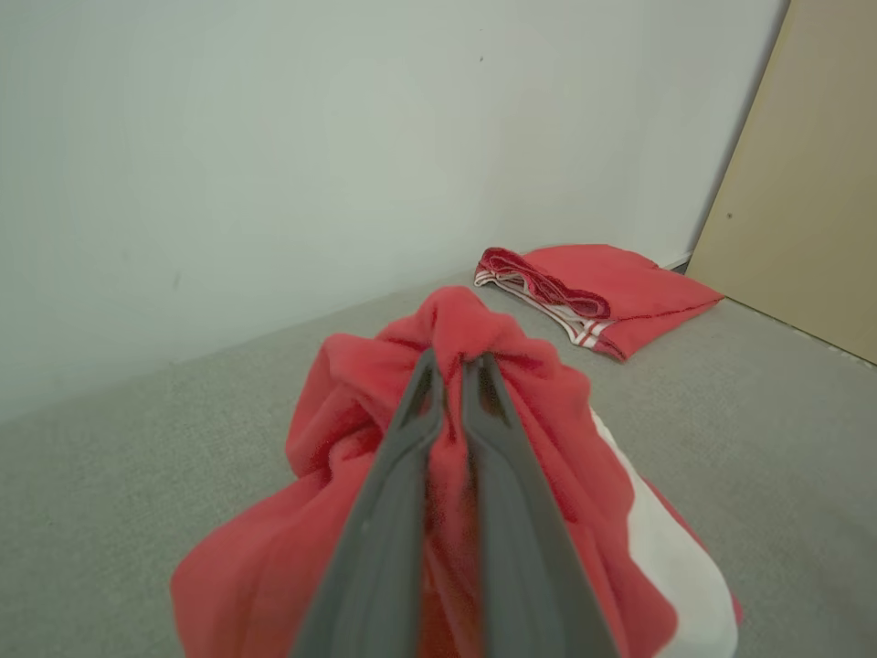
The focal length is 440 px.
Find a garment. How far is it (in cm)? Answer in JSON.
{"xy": [618, 300], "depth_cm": 37.4}
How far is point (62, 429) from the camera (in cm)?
25.3
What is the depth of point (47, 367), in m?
0.380
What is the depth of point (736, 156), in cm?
102.3
